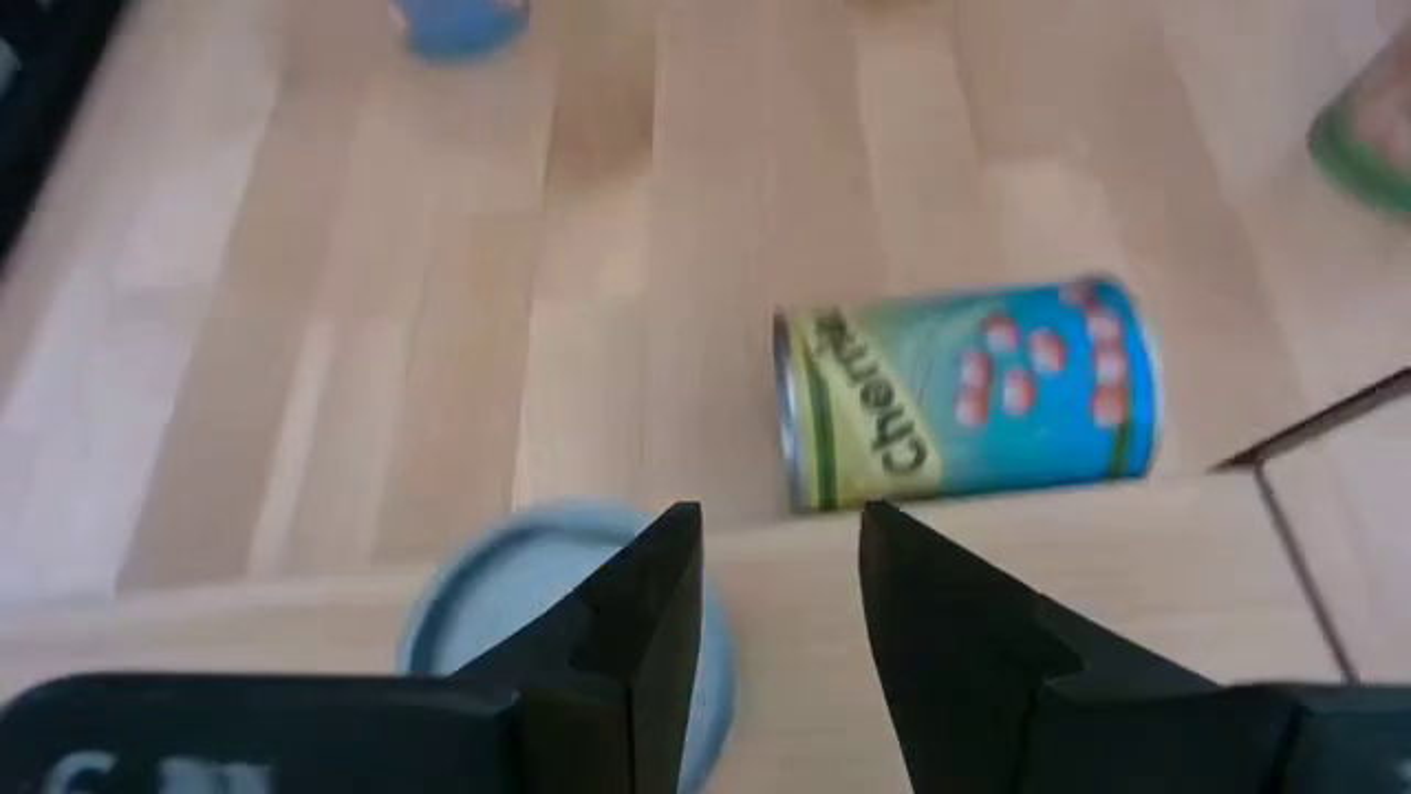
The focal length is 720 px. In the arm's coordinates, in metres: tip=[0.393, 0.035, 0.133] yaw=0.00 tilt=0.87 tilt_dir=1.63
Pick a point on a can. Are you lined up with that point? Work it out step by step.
Can: pixel (977, 393)
Spot straight below the gripper: (775, 644)
Offset right in the picture ≈ 0.056 m
Offset up in the picture ≈ 0.059 m
Picture right, in the arm's axes = (cos(yaw), sin(yaw)) = (cos(0.00), sin(0.00)) = (1.000, 0.000)
Picture up, in the arm's axes = (-sin(yaw), cos(yaw)) = (0.000, 1.000)
Move = offset right · picture right + offset up · picture up = 0.056 · (1.000, 0.000) + 0.059 · (0.000, 1.000) = (0.056, 0.059) m
Goal = tip + move = (0.393, 0.035) + (0.056, 0.059) = (0.449, 0.094) m
Distance to move = √(0.056² + 0.059²) = 0.081 m
Lined up (within 0.02 m)? 0.081 ≥ 0.02, so no
